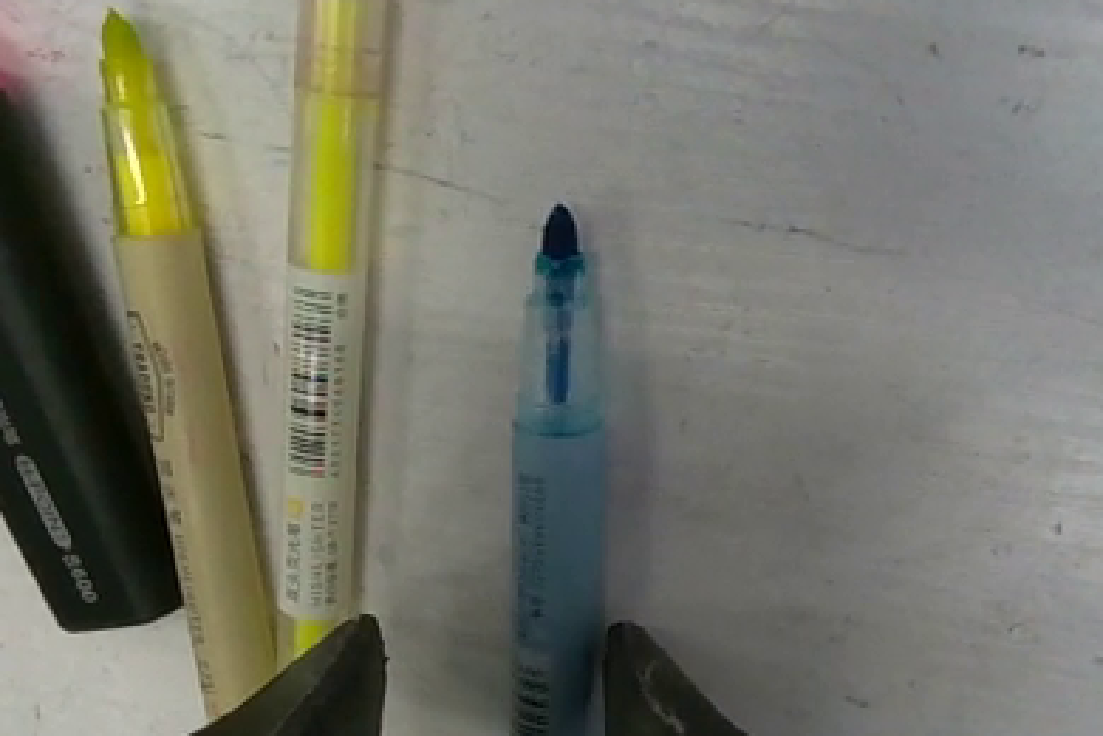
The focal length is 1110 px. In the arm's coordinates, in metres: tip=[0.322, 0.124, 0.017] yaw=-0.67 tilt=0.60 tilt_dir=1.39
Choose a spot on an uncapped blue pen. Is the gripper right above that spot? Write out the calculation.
Uncapped blue pen: pixel (552, 601)
Where the gripper would land: (497, 644)
Error right in the picture ≈ 0.008 m
Error up in the picture ≈ 0.009 m
Picture right, in the arm's axes = (cos(yaw), sin(yaw)) = (cos(-0.67), sin(-0.67)) = (0.784, -0.621)
Picture up, in the arm's axes = (-sin(yaw), cos(yaw)) = (0.621, 0.784)
Move = error right · picture right + error up · picture up = 0.008 · (0.784, -0.621) + 0.009 · (0.621, 0.784) = (0.012, 0.002) m
Target = tip + move = (0.322, 0.124) + (0.012, 0.002) = (0.334, 0.126) m
Distance to move = √(0.012² + 0.002²) = 0.012 m
Lined up (within 0.02 m)? 0.012 < 0.02, so yes
